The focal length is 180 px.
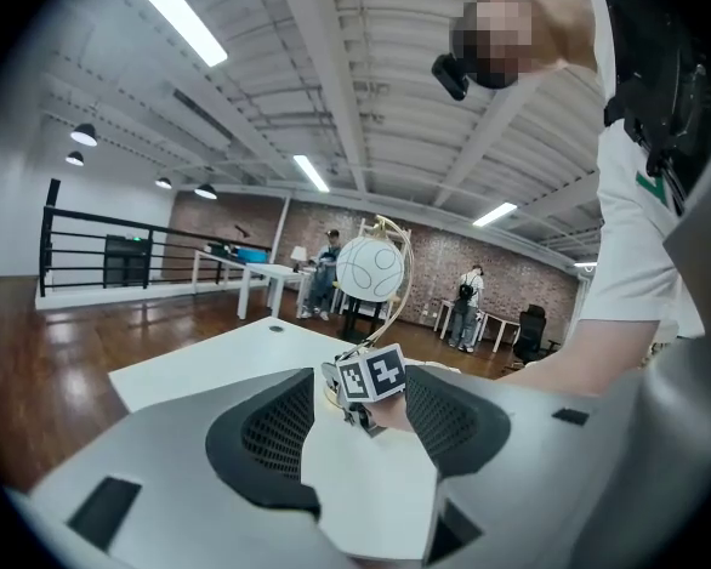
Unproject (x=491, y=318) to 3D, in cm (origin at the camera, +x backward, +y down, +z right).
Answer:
(-410.1, 94.0, 358.8)

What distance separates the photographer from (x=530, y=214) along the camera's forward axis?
2.52 metres

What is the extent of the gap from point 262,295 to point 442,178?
14.290ft

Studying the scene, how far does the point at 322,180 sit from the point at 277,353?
3334 millimetres

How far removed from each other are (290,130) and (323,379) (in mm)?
3612

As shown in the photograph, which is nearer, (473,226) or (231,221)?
(473,226)

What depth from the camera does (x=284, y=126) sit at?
2.34m

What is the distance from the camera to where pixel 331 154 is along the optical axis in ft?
10.05

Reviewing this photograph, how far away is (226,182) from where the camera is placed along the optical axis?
15.541 ft

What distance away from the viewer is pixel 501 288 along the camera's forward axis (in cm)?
399.7

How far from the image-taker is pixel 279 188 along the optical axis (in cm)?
460.6

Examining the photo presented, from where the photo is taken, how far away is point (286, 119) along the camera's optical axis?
214.3cm

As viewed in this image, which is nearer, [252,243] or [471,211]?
[471,211]

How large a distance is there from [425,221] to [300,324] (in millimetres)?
3635

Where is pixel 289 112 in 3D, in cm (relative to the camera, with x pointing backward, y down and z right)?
(-196.5, -250.5, -100.3)

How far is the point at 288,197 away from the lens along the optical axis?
455.3 centimetres

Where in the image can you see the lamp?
(373, 268)

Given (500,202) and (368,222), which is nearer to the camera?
(500,202)
